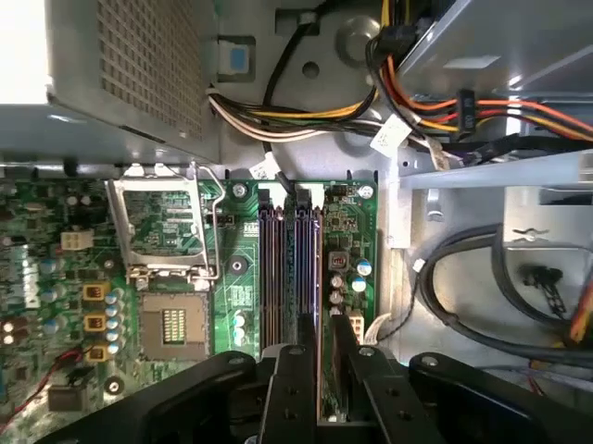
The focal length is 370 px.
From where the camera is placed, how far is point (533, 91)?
0.19 m

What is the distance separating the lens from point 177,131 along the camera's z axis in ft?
0.46

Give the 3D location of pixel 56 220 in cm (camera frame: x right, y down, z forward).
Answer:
(-13.9, -0.3, 21.0)

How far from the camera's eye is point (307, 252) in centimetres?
20.0

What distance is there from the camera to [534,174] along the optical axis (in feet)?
0.30

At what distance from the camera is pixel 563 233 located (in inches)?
6.69

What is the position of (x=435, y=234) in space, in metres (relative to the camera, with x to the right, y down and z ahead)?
(0.086, 0.005, 0.227)

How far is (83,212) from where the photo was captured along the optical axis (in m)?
0.21

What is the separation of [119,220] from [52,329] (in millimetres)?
81

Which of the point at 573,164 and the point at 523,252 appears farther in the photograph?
the point at 523,252

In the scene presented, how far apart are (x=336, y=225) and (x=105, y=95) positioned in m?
0.15

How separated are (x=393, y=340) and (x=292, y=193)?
0.378 ft

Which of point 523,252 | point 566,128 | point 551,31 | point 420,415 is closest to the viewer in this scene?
point 420,415

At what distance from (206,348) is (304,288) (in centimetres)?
7.1

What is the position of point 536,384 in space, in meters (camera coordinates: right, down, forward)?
(0.150, 0.100, 0.228)

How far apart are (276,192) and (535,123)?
5.57 inches

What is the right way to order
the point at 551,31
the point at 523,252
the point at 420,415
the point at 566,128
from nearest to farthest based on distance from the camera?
the point at 420,415
the point at 551,31
the point at 566,128
the point at 523,252

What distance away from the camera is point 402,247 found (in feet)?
0.71

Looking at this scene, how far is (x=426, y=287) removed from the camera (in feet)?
0.73

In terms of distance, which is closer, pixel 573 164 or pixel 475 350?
pixel 573 164

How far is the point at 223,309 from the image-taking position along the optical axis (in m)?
0.22

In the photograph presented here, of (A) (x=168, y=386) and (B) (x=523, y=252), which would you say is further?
(B) (x=523, y=252)
